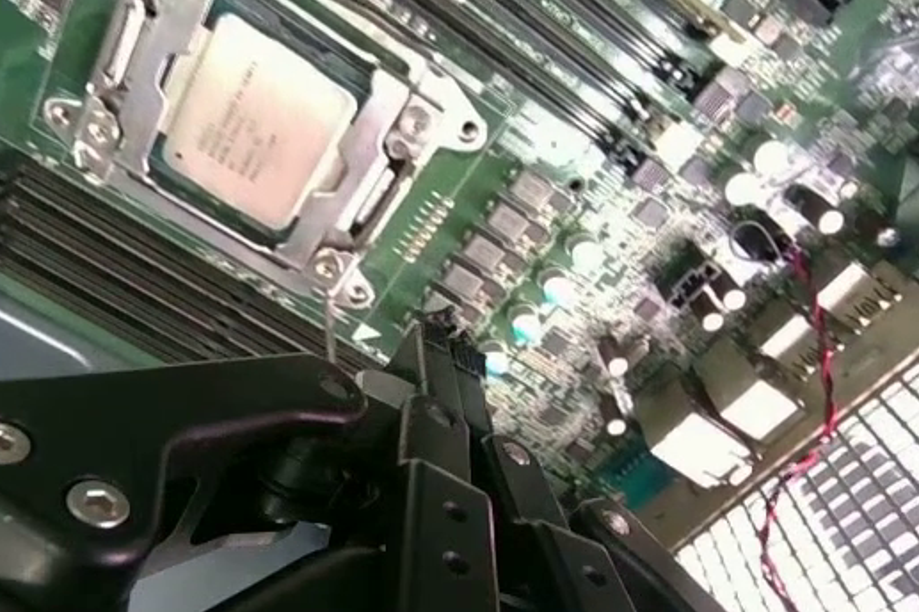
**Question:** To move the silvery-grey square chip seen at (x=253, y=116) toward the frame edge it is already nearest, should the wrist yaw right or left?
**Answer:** right

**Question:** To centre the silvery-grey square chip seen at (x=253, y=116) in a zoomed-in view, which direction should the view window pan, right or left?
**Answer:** left

